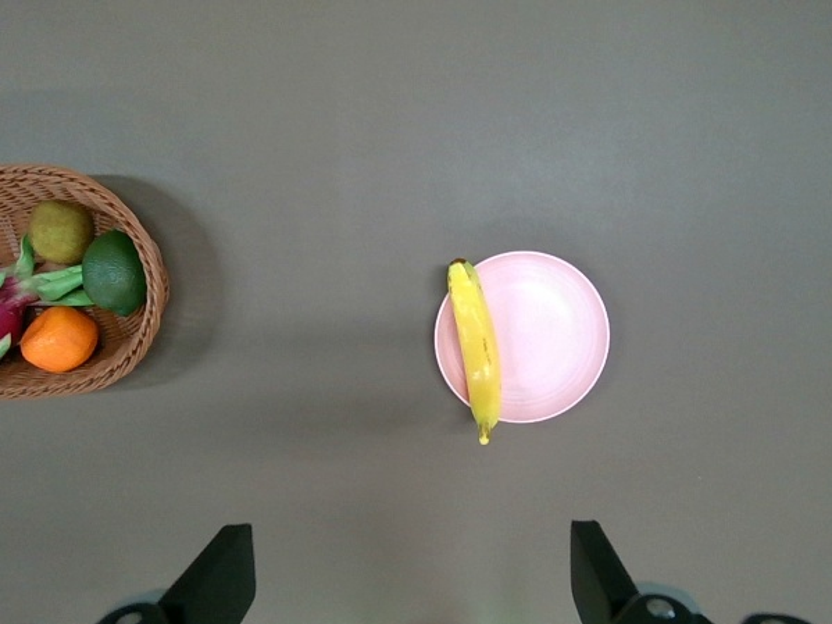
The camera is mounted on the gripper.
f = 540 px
Please estimate the fingertips' distance from the banana. In m, please. Roughly is fine.
=> 0.42 m away.
